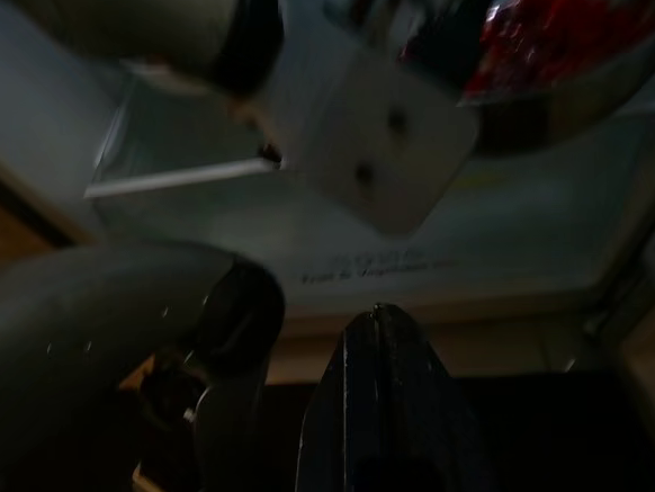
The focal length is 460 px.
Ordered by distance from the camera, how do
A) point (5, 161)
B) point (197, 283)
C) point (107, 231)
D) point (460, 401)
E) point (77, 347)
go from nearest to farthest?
1. point (460, 401)
2. point (77, 347)
3. point (197, 283)
4. point (5, 161)
5. point (107, 231)

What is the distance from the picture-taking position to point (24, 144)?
38.0cm

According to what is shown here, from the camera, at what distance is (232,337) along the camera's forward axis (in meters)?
0.325

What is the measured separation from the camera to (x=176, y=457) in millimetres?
395

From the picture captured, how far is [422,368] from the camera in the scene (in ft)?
0.259

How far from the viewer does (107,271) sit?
26.1 cm

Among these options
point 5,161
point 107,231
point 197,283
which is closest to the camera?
point 197,283

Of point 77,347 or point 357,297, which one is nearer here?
point 77,347

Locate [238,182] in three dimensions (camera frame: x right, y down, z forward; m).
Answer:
(-0.072, -0.051, 0.370)

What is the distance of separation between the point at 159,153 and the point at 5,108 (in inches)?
4.77

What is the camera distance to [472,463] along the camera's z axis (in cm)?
6.5

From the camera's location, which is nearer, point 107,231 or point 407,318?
point 407,318

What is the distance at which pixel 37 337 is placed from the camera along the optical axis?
224mm

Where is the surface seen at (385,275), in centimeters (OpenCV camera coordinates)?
(6.0, 3.0, 47.0)

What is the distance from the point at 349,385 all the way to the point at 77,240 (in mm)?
412

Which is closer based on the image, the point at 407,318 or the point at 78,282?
the point at 407,318

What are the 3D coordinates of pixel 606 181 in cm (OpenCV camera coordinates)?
(23.0, -5.3, 37.0)

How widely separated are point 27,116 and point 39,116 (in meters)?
0.010

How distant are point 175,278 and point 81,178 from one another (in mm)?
196

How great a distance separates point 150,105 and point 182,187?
0.118 meters

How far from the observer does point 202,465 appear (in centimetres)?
39.3

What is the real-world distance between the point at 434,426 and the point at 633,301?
428mm

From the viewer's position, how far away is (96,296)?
0.819 feet
